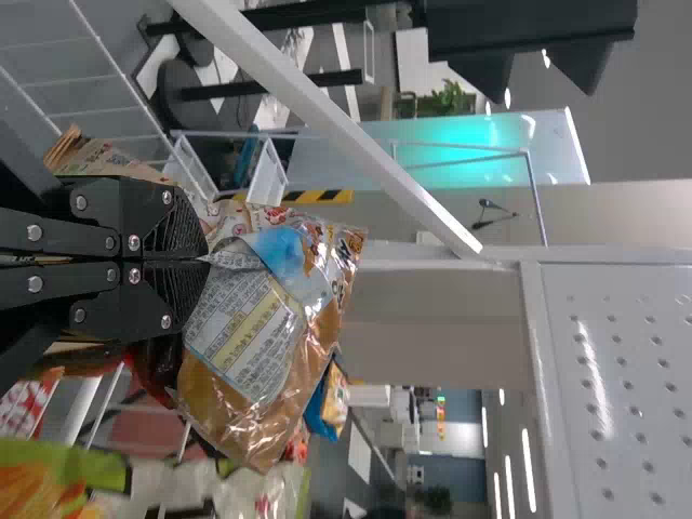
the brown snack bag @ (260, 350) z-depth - 0.16 metres
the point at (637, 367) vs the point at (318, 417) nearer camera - The point at (637, 367)
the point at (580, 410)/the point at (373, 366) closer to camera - The point at (580, 410)
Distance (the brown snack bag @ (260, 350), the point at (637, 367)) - 0.25 metres
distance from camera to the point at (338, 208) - 2.02 metres
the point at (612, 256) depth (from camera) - 0.33 metres
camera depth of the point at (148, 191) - 0.13 metres
